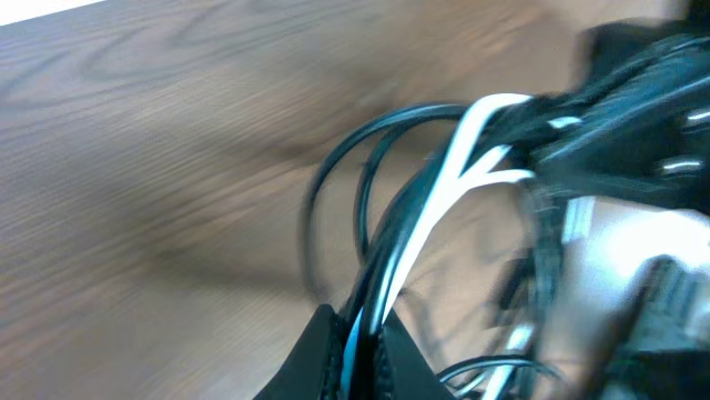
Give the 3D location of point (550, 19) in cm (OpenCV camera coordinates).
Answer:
(39.2, -36.9, 72.7)

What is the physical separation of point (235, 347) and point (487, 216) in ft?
1.075

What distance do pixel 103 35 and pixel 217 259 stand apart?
0.321 meters

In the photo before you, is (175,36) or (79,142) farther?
(175,36)

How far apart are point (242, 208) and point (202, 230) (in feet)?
0.148

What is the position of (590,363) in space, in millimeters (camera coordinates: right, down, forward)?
(264, 185, 405)

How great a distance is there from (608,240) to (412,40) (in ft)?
1.364

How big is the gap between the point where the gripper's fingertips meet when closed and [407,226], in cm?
3.1

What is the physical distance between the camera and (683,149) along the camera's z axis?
0.142 m

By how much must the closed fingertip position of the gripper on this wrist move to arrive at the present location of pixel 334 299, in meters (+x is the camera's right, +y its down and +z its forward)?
(-0.023, 0.065, 0.267)

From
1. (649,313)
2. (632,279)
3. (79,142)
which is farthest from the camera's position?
(632,279)

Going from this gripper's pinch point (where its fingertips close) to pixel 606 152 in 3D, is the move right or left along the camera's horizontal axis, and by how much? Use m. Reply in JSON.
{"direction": "right", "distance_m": 0.098}

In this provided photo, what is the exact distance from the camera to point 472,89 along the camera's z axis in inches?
22.18

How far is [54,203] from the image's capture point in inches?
13.15

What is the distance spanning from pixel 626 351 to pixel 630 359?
0.012 meters

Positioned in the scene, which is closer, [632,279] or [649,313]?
[649,313]

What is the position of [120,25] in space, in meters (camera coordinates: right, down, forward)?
(-0.297, -0.220, 0.445)

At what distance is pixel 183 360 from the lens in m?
0.306

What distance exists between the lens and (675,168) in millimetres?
145

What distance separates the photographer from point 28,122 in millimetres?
361

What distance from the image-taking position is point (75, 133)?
1.210 feet

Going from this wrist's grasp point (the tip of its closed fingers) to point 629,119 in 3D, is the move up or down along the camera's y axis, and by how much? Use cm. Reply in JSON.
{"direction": "up", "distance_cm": 6.4}

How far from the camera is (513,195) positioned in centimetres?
48.7

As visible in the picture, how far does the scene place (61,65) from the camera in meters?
0.399

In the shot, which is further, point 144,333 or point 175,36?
point 175,36

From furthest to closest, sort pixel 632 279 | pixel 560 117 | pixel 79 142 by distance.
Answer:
pixel 632 279 → pixel 79 142 → pixel 560 117

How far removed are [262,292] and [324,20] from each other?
0.417 metres
